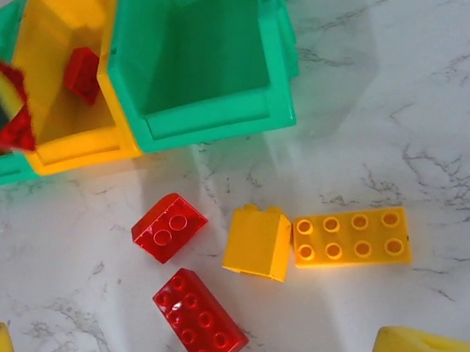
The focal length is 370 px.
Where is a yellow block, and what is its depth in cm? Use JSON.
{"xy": [258, 242], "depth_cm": 22.1}
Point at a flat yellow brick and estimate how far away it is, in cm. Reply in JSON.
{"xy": [352, 236], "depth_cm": 21.7}
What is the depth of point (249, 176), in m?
0.273
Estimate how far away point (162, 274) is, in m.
0.284
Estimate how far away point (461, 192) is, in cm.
20.6
